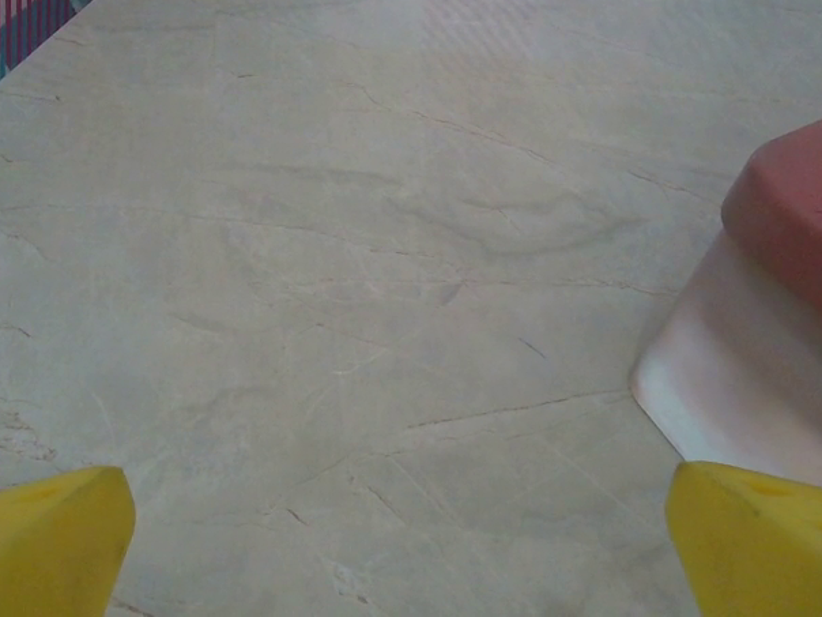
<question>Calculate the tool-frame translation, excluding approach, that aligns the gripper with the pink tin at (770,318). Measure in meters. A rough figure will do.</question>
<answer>0.08 right / 0.02 up</answer>
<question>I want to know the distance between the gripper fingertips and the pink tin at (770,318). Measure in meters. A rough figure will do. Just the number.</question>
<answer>0.08</answer>
